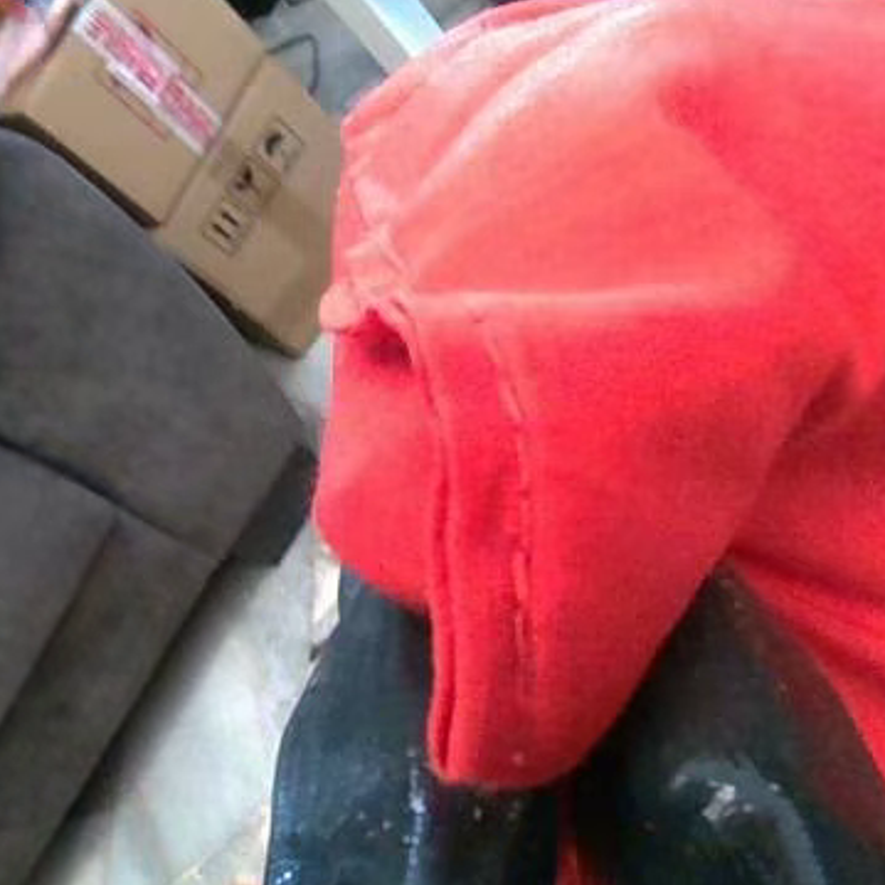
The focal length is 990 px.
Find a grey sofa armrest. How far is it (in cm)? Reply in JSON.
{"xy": [77, 348], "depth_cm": 86.2}
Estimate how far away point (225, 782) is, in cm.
102.8
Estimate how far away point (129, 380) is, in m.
0.90
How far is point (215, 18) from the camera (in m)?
1.02
